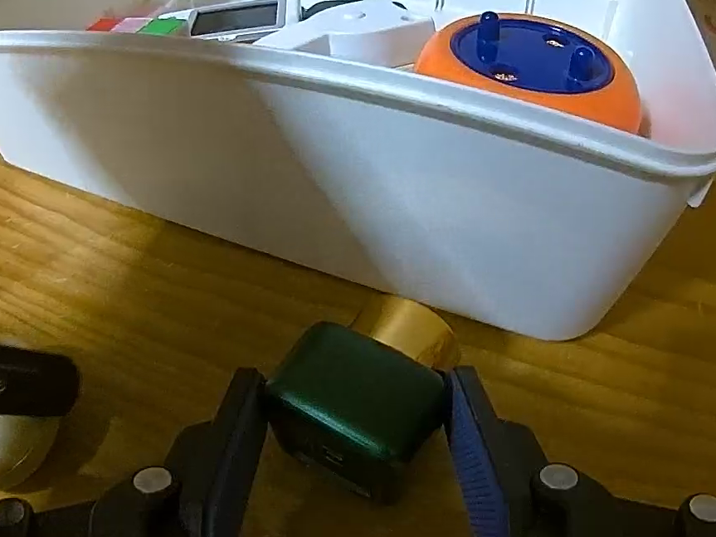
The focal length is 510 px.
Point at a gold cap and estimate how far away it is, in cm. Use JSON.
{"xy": [408, 326], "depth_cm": 12.4}
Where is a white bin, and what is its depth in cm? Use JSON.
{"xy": [350, 177], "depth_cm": 12.6}
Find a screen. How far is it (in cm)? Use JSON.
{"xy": [238, 19], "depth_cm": 25.9}
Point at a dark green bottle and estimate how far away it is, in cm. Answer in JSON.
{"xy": [350, 430], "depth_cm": 10.0}
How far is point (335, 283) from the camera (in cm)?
17.2
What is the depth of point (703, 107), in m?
0.102
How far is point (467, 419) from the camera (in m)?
0.095
